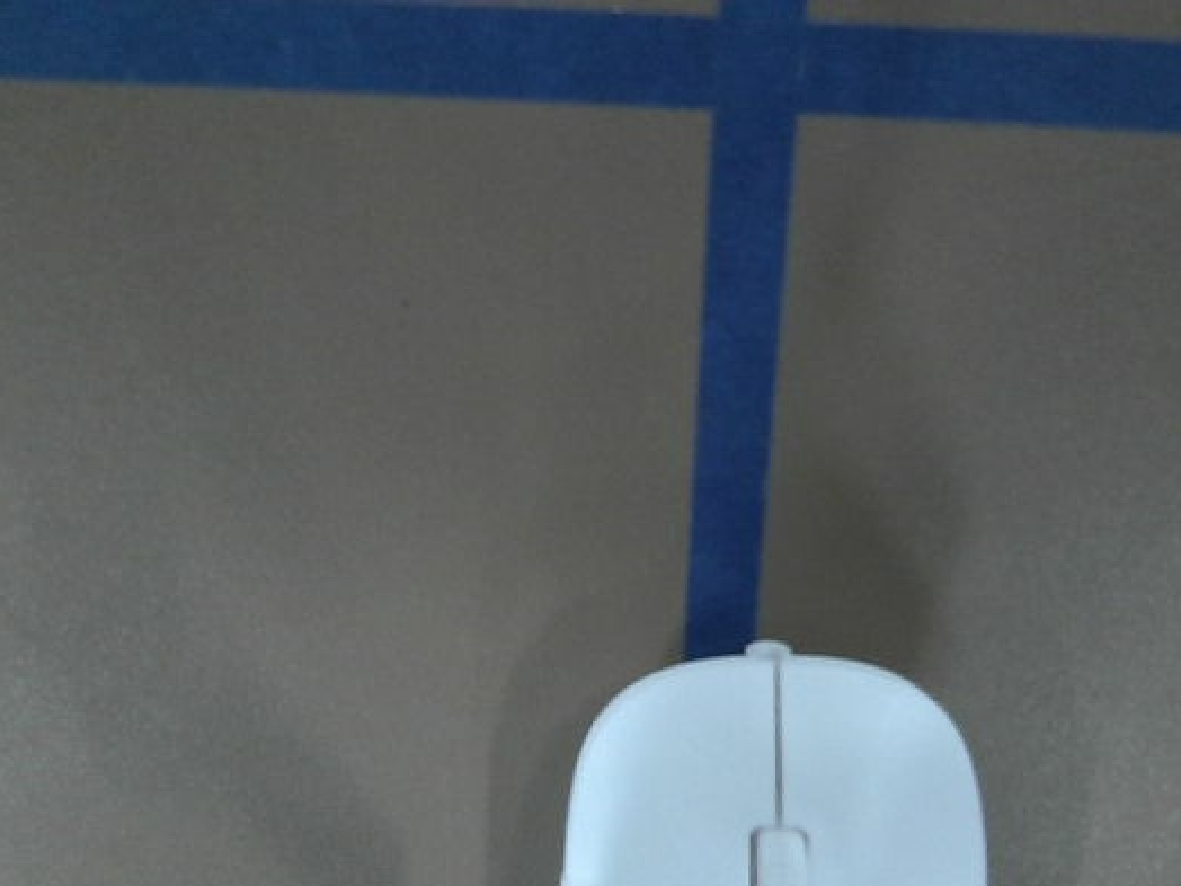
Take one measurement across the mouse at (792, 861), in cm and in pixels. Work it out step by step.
True size ≈ 5.6 cm
Edges: (564, 861), (986, 861)
Size in pixels = 986 - 564 = 422 px
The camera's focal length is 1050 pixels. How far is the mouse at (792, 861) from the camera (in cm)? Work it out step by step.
Depth = focal length × true size / size in pixels = 1050 × 5.6 / 422 = 13.9 cm
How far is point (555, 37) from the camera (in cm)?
12.0
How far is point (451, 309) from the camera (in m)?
0.130
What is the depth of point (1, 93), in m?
0.121
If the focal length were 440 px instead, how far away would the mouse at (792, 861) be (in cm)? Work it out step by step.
Depth = focal length × true size / size in pixels = 440 × 5.6 / 422 = 5.8 cm
